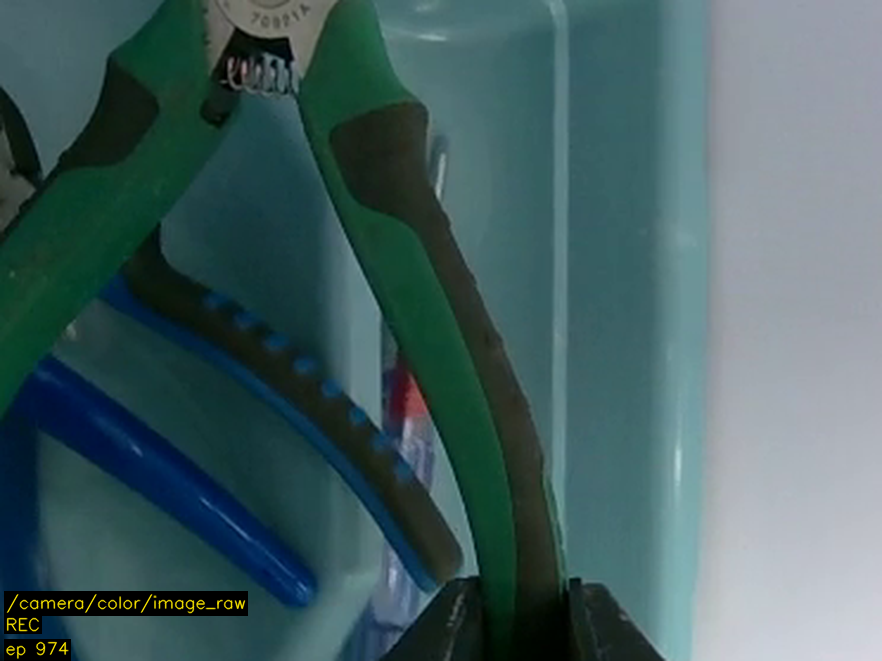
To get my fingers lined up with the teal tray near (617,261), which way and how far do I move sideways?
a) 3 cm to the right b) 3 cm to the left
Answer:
a
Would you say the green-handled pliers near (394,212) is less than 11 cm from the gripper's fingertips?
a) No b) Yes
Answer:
b
